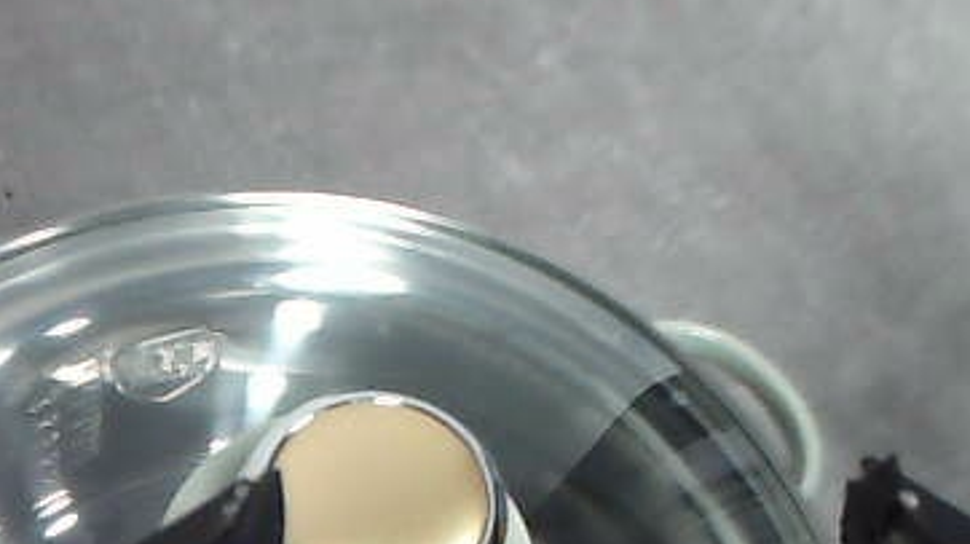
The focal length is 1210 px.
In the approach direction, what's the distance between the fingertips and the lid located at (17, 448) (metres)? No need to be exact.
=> 0.14m in the pointing direction.
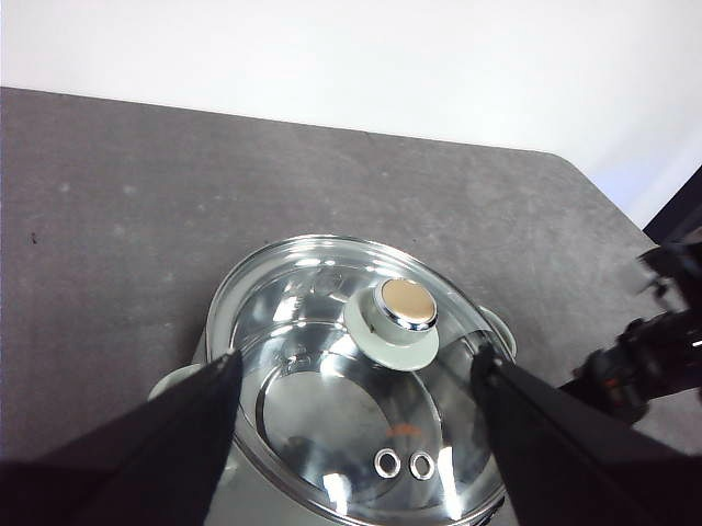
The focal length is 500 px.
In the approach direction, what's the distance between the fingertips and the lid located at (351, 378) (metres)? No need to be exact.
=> 0.28m in the pointing direction.
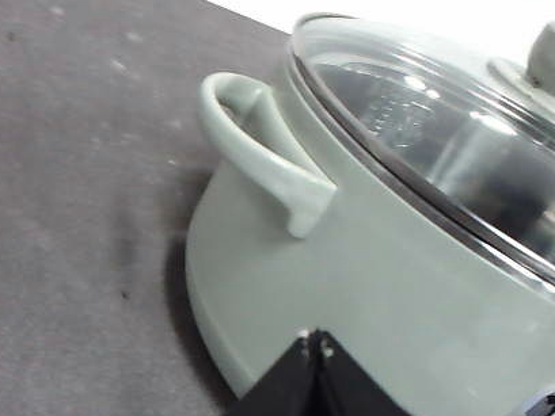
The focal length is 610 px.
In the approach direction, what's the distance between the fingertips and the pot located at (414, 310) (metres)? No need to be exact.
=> 0.06m in the pointing direction.
